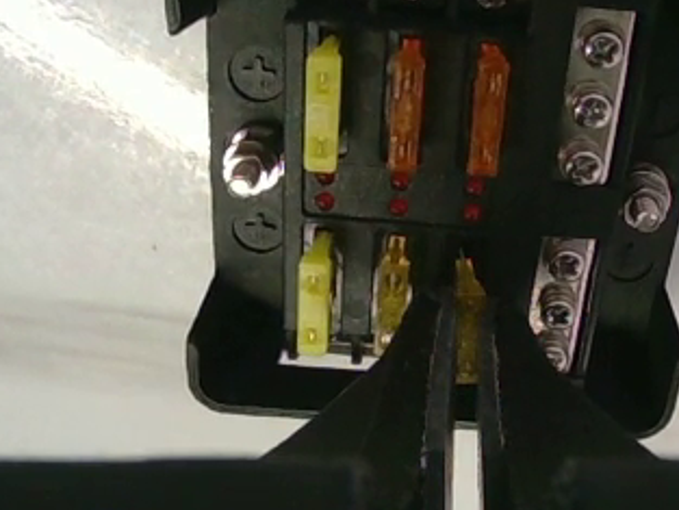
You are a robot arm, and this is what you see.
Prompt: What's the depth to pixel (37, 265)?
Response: Maybe 188 mm.

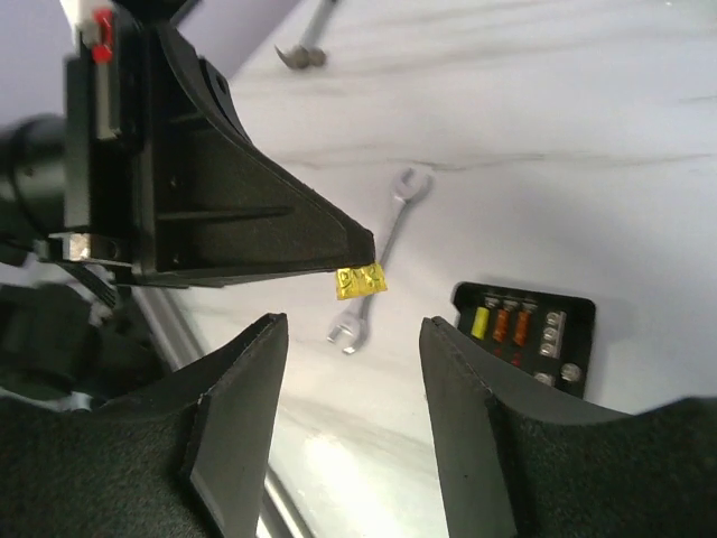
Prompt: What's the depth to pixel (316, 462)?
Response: Maybe 333 mm.

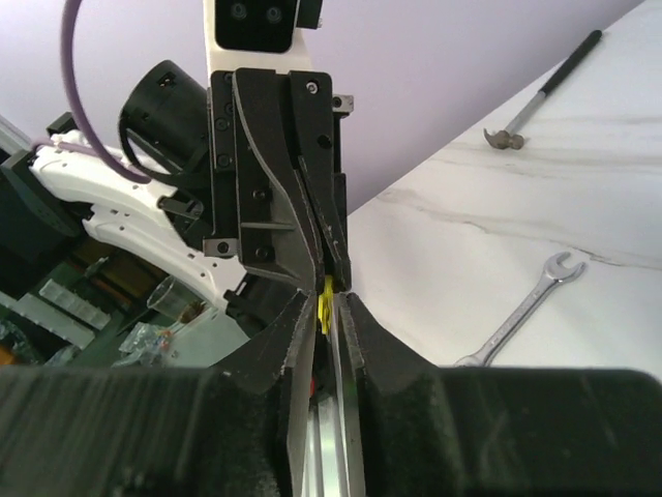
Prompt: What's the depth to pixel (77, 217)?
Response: Maybe 468 mm.

